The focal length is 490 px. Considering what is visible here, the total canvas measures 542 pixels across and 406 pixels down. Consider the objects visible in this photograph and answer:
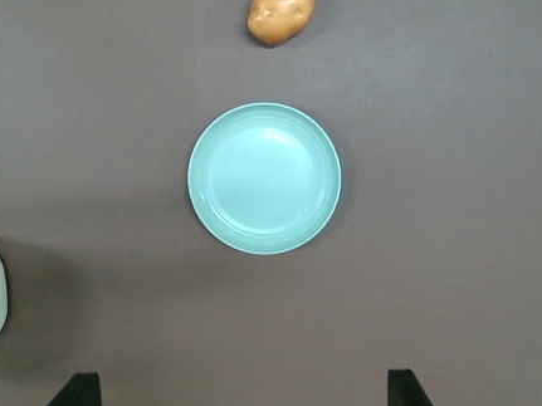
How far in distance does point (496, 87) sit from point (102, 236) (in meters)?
0.568

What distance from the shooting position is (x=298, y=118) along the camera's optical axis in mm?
624

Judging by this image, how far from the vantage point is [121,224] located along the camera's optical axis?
0.669 m

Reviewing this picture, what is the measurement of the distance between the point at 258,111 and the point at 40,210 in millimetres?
328

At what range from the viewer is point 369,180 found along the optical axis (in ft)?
2.144

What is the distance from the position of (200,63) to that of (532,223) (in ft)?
1.643

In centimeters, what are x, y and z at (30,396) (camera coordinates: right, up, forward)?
(-35.2, -28.5, 71.4)

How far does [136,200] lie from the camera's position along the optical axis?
663 millimetres

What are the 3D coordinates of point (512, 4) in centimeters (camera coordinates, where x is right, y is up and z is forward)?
(31.2, 25.7, 61.3)

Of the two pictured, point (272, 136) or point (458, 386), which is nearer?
point (272, 136)

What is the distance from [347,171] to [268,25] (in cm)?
21.4

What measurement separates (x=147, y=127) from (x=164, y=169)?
59 mm

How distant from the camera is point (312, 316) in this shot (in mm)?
687

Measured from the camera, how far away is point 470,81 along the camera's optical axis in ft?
2.067

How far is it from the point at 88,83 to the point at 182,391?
45.2 centimetres

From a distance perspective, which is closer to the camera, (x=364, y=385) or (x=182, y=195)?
(x=182, y=195)

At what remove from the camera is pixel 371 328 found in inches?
27.13

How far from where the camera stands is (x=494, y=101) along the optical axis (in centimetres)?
63.4

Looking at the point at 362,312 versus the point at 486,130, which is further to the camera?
the point at 362,312

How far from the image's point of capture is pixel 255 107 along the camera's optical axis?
0.621 m

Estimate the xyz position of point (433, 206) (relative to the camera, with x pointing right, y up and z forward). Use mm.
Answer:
(222, -5, 659)
